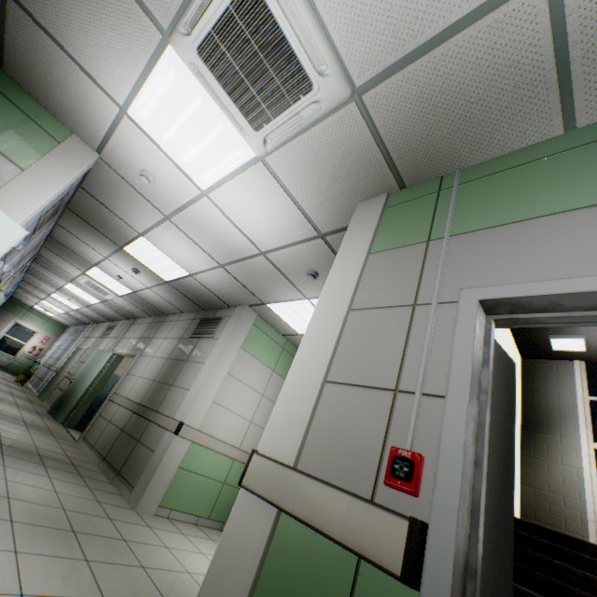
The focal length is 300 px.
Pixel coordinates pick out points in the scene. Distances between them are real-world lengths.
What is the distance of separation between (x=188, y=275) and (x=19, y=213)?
2.57 m

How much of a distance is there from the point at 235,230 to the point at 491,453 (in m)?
3.28

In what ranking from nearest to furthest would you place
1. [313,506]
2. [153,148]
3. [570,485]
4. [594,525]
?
[313,506]
[153,148]
[594,525]
[570,485]

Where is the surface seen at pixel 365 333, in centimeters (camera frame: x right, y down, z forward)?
(39, 20, 175)

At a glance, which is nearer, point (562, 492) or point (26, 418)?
point (562, 492)

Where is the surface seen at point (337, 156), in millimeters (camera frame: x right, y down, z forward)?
(311, -1142, 2396)

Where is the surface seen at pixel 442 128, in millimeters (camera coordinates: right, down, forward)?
(946, -1117, 1959)

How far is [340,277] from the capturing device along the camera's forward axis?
2.17 metres

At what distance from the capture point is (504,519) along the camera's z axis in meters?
1.29

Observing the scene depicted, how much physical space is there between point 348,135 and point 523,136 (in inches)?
43.6

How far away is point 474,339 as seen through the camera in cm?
131

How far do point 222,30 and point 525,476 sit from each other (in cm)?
781

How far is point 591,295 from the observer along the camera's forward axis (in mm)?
1161

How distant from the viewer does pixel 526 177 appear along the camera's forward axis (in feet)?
5.64

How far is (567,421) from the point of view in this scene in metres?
5.68

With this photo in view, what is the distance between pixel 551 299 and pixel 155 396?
5904 millimetres

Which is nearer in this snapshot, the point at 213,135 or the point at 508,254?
the point at 508,254

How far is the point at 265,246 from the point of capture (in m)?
3.76

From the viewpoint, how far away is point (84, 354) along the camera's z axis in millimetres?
10859

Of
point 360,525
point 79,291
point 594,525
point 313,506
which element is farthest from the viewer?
point 79,291

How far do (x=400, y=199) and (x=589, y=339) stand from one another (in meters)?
5.76

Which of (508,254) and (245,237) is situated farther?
(245,237)

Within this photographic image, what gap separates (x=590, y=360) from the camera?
19.7 feet
